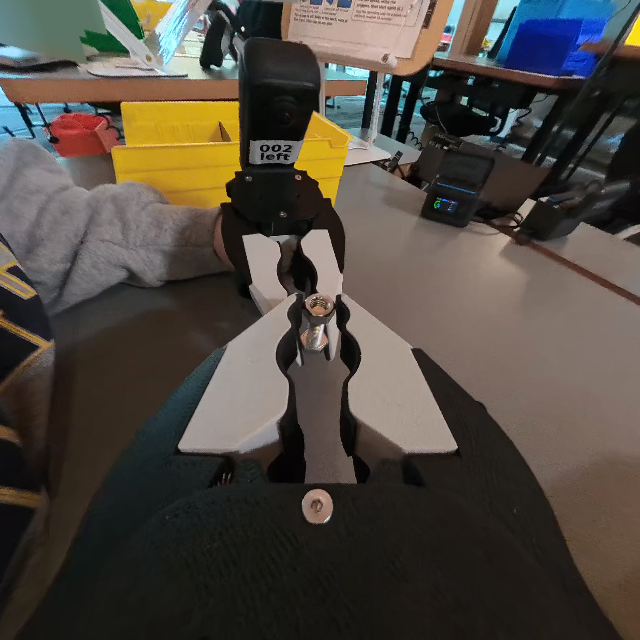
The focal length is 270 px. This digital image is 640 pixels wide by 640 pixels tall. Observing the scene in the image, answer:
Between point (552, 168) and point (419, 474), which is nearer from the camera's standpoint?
point (419, 474)

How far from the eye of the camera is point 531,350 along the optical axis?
0.27 metres

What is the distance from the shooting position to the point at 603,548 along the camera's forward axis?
16.9 cm

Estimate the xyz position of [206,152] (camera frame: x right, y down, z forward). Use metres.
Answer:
(-0.129, -0.190, 0.304)

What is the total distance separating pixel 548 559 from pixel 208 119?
586 millimetres

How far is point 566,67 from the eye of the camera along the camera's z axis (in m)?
1.23

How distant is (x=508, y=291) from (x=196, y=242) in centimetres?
36.7

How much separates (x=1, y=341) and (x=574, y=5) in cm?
242.1

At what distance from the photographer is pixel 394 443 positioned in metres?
0.07

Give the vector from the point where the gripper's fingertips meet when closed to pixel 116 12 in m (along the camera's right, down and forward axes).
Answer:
(-0.503, -0.746, 0.509)

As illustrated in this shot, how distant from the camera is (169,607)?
3.9 centimetres

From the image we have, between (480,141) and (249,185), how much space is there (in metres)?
4.12

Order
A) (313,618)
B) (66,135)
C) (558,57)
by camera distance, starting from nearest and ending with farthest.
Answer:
(313,618) < (558,57) < (66,135)

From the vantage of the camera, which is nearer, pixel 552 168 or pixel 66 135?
pixel 552 168

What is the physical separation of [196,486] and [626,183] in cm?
57.5

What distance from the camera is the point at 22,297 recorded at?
0.20 m

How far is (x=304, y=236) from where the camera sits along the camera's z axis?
0.22 m

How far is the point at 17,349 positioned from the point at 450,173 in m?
0.55

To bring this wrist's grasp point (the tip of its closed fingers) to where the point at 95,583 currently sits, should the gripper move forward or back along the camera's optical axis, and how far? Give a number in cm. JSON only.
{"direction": "back", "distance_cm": 11.2}

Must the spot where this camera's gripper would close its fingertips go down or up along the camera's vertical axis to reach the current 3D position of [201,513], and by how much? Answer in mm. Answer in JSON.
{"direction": "down", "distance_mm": 48}

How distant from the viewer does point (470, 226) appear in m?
0.44

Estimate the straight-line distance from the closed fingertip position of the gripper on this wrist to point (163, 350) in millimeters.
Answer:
172

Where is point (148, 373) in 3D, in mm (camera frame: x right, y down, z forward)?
(-145, 45, 226)

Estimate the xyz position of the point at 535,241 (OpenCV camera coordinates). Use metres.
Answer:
(0.335, -0.122, 0.418)

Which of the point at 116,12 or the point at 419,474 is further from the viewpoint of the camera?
the point at 116,12

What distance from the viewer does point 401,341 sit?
99 mm

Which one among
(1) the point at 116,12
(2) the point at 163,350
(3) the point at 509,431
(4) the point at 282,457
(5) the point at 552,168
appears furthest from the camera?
(5) the point at 552,168
